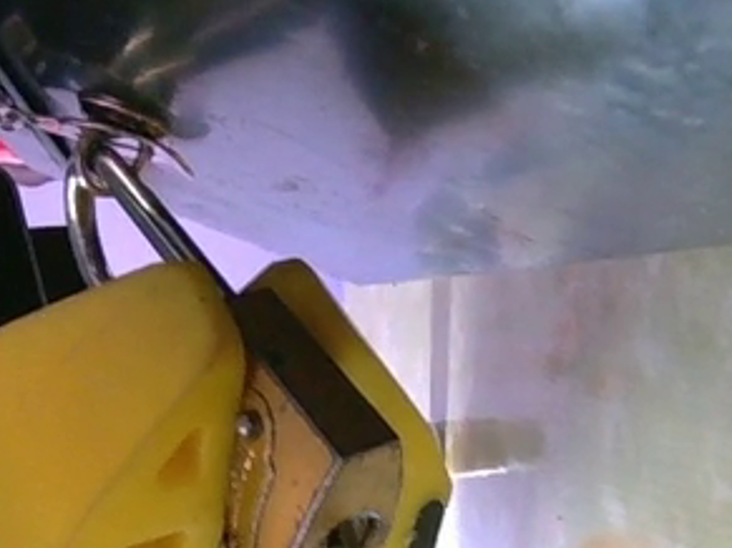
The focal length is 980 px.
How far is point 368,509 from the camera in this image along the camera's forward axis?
3.87 inches

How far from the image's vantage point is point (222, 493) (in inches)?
4.04

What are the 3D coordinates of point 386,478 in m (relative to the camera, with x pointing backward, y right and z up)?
(-0.096, 0.002, -0.020)

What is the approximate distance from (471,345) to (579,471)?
0.114 m

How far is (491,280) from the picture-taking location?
37.4 centimetres

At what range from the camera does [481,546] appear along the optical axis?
1.334 feet

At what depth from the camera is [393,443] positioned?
93 millimetres

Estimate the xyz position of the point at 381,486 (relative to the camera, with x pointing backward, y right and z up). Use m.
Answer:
(-0.097, 0.002, -0.021)

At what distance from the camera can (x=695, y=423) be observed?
8.97 inches

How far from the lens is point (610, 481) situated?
10.87 inches

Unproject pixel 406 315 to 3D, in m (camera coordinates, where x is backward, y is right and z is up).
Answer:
(-0.517, 0.022, -0.022)

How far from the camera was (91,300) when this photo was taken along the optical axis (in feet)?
0.339

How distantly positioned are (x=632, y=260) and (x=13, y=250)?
6.03 inches

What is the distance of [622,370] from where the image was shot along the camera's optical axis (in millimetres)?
266
